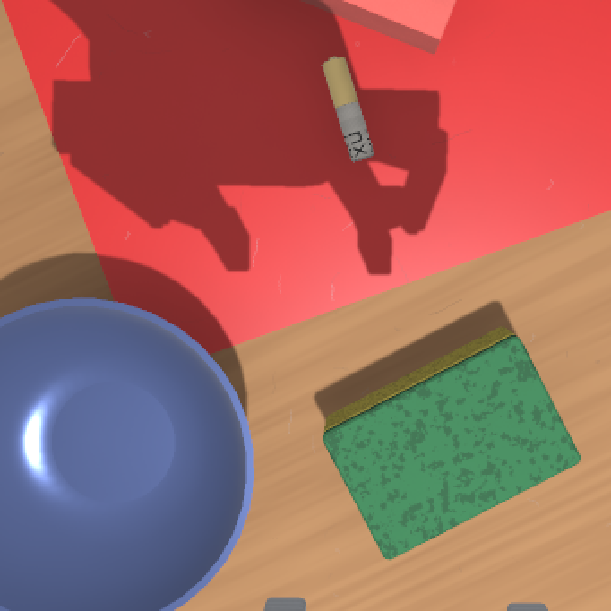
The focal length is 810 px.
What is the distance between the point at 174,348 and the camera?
1.138ft

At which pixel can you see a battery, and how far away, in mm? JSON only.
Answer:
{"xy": [348, 108], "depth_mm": 343}

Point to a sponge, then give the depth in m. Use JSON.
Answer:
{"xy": [448, 441], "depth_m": 0.332}

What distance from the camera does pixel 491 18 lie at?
345mm

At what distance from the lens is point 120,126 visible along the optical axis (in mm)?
361

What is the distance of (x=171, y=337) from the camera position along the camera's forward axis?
338 millimetres

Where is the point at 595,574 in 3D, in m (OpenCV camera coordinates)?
(0.132, 0.122, 0.368)

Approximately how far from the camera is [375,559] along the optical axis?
375 mm

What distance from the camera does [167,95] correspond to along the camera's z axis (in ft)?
1.18

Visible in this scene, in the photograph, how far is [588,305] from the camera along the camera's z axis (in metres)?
0.36

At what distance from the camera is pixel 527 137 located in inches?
13.73

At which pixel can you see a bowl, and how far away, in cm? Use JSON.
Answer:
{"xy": [83, 466], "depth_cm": 37.4}
